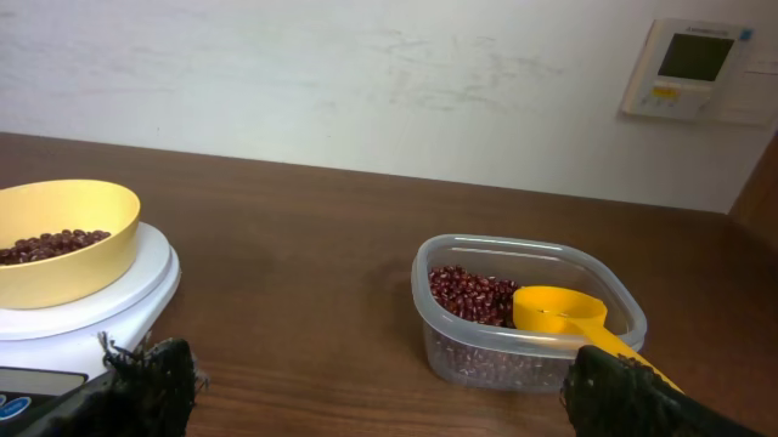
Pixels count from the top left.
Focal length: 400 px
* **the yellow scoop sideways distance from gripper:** 137 millimeters right.
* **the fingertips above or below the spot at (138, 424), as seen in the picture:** Above.
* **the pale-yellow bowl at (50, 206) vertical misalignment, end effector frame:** 54 millimeters down.
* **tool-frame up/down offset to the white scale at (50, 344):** 113 millimeters down.
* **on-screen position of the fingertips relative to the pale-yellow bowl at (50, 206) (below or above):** Below.
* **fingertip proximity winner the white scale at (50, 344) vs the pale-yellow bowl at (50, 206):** The white scale.
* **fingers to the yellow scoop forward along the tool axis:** 193 millimeters.
